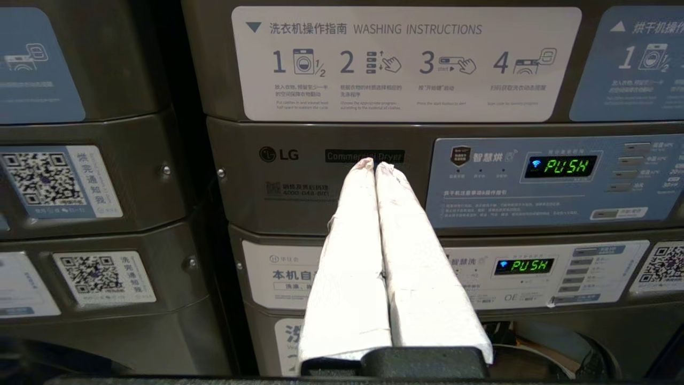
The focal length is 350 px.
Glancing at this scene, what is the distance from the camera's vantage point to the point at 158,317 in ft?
1.554

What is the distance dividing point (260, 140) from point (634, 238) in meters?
0.445

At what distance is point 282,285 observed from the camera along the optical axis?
0.438 meters

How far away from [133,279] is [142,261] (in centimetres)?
3.2

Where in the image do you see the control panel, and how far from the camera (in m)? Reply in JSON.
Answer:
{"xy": [556, 177], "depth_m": 0.359}

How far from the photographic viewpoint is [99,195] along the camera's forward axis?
0.370 meters

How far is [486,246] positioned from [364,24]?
27.4 centimetres

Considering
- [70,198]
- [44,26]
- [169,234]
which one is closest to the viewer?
[44,26]

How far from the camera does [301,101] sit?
12.44 inches

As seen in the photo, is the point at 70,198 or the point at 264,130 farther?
the point at 70,198

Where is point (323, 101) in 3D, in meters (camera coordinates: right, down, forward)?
(-0.018, -0.086, 0.315)

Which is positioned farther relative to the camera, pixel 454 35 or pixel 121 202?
pixel 121 202

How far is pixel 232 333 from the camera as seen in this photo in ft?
1.854

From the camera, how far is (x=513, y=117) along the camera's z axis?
323mm

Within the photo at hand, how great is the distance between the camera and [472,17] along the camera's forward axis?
28.1cm

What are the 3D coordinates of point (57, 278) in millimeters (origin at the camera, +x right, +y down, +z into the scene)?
(-346, 100, 420)

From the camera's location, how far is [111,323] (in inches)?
18.46

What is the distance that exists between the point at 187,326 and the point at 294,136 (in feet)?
1.123
